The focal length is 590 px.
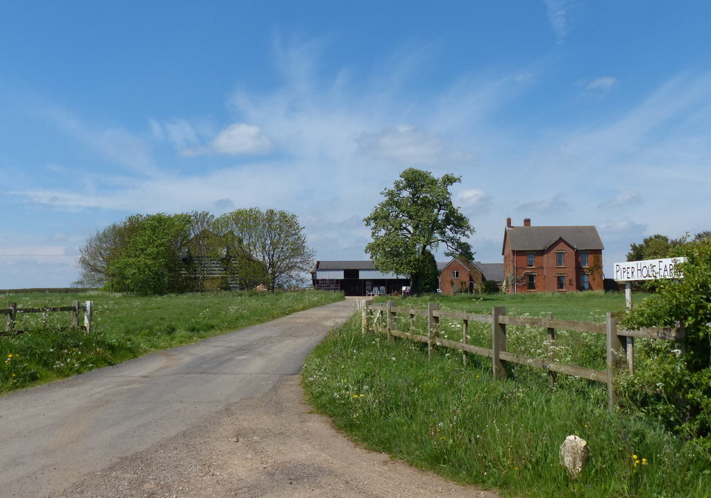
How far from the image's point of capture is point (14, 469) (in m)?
6.23

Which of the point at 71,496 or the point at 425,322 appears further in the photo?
the point at 425,322

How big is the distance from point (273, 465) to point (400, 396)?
7.32 feet

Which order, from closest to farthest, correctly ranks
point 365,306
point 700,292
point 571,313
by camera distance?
point 700,292, point 365,306, point 571,313

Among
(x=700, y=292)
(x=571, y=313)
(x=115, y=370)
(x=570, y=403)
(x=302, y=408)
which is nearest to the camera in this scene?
(x=700, y=292)

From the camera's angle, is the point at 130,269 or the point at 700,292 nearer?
the point at 700,292

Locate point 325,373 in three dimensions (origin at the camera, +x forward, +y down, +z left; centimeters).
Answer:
(1034, 216, 53)

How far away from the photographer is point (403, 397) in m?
7.84

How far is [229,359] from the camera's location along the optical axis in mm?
15164

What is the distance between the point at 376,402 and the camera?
7.80 m

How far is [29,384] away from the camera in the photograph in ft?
37.9

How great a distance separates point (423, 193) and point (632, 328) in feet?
164

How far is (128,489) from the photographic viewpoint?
18.3ft

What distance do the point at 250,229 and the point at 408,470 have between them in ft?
220

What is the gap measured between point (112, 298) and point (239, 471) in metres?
58.3

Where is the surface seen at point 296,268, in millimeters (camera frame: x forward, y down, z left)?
(72438, 2369, 7233)

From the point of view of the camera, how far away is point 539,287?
73312 mm

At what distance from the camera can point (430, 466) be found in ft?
20.0

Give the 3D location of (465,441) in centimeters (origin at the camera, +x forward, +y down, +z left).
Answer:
(611, 198, -113)

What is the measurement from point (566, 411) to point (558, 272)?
231ft

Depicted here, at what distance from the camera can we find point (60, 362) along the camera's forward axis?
505 inches

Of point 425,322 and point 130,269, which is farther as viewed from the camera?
point 130,269

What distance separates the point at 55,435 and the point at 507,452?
5.67m
